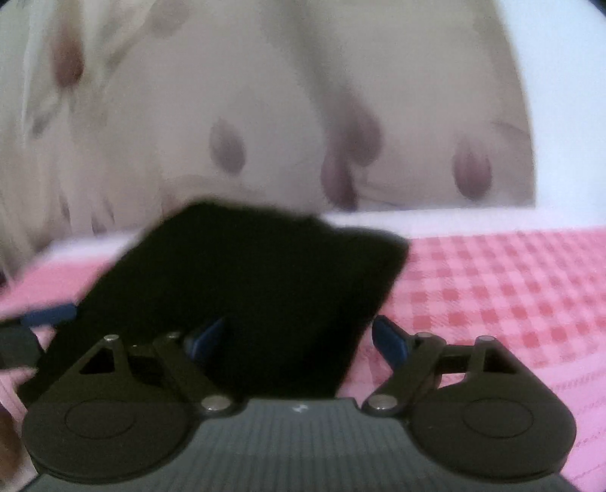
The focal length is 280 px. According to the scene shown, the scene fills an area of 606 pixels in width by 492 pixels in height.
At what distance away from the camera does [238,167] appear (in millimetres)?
363

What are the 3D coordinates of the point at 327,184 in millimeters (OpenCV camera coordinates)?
(29, -92, 349)

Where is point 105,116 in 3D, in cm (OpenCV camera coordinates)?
(-33.2, -23.4, 33.7)

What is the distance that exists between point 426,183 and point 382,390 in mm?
296

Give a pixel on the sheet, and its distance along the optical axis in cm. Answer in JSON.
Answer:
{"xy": [492, 295], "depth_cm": 18.1}

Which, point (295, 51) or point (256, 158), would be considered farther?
point (256, 158)

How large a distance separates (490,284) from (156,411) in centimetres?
23.2

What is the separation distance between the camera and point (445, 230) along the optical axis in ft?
0.896

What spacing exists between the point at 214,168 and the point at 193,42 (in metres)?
0.189

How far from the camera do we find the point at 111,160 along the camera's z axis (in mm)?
386

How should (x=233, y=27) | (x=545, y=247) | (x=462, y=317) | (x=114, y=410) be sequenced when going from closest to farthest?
(x=114, y=410), (x=462, y=317), (x=545, y=247), (x=233, y=27)

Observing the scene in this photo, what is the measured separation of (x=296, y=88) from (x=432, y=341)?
311 millimetres

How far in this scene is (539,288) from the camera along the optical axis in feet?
0.556

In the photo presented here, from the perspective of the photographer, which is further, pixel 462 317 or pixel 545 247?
pixel 545 247

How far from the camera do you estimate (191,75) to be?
11.65 inches

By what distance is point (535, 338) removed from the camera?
136mm

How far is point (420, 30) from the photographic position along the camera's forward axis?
20.4 cm

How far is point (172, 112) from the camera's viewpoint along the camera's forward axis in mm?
330
